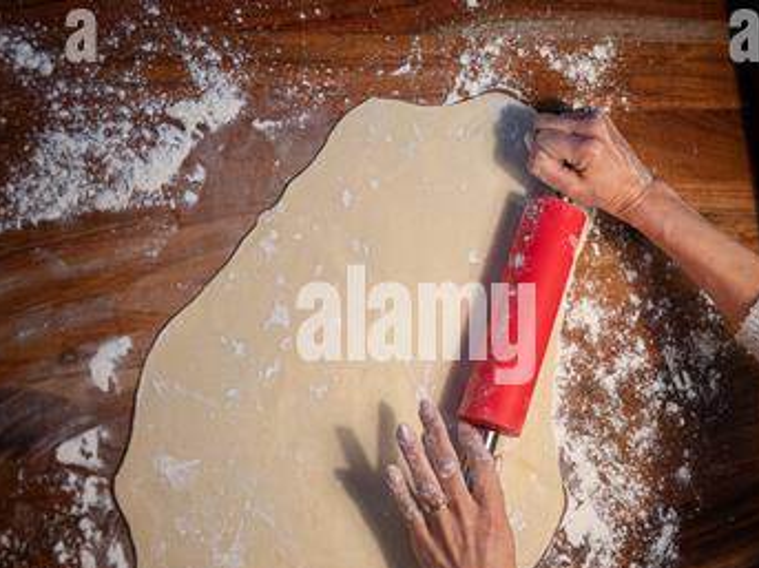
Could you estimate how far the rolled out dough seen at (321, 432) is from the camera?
around 1.195 m

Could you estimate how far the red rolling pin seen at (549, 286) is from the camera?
around 1.181 m

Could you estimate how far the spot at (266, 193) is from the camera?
around 1.221 m

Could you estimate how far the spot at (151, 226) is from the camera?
around 1.199 m

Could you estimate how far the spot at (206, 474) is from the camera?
around 1.175 m

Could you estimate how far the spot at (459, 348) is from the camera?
around 1.229 m

